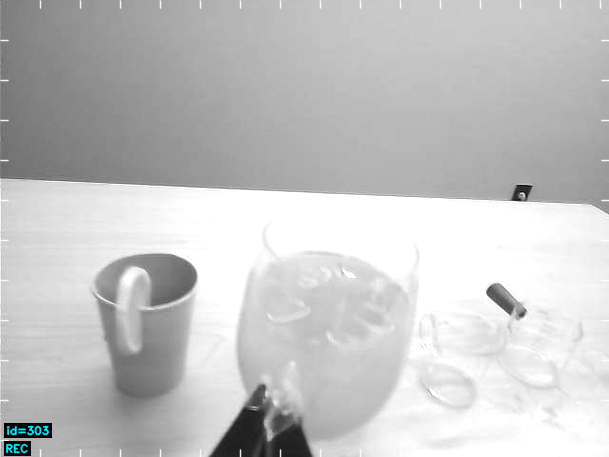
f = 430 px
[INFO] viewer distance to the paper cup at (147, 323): 0.287 meters.
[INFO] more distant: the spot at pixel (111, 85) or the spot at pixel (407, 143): The spot at pixel (407, 143).
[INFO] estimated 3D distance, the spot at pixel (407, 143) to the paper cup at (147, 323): 1.772 meters.
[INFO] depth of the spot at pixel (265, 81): 1.621 meters.
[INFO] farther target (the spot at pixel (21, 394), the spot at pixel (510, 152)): The spot at pixel (510, 152).
